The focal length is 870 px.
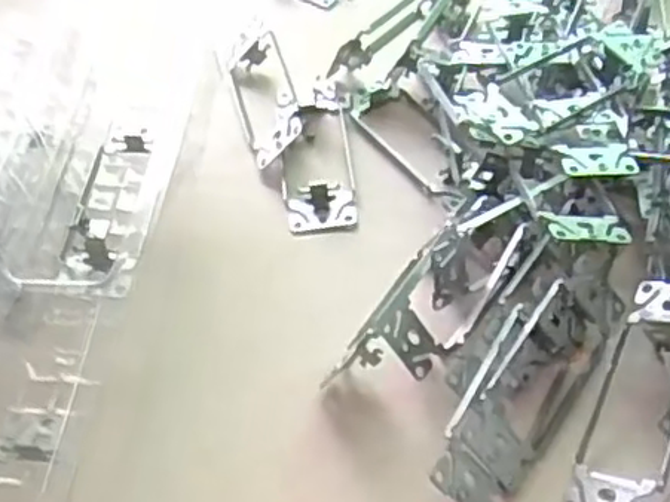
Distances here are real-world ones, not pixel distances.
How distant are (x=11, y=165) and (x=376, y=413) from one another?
0.652ft

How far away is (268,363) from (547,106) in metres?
0.179

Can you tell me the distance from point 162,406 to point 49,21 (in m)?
0.212

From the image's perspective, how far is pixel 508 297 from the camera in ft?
1.213

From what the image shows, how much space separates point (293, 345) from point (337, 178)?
0.329 feet

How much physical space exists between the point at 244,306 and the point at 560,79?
0.204m

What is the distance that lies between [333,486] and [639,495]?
115 mm

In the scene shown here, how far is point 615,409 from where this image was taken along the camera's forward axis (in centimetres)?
36.3

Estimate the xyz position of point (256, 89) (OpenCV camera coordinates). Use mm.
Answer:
(-45, -93, 499)

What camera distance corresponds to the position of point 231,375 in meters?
0.376

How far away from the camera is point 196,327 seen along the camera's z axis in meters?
0.386

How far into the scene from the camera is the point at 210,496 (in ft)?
1.112

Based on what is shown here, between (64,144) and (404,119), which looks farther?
(404,119)

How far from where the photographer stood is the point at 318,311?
0.401m

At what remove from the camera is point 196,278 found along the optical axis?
0.403 meters

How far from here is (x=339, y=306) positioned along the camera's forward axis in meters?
0.403

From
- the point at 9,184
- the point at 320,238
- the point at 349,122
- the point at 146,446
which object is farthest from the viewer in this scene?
the point at 349,122

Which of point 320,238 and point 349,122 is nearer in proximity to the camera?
point 320,238

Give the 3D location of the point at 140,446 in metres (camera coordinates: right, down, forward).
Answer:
(-0.077, 0.077, 0.343)

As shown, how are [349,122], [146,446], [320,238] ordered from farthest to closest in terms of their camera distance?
1. [349,122]
2. [320,238]
3. [146,446]

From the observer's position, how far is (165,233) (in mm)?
414

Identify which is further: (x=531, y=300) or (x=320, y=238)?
(x=320, y=238)

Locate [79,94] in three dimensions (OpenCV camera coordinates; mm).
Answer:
(-128, -78, 432)
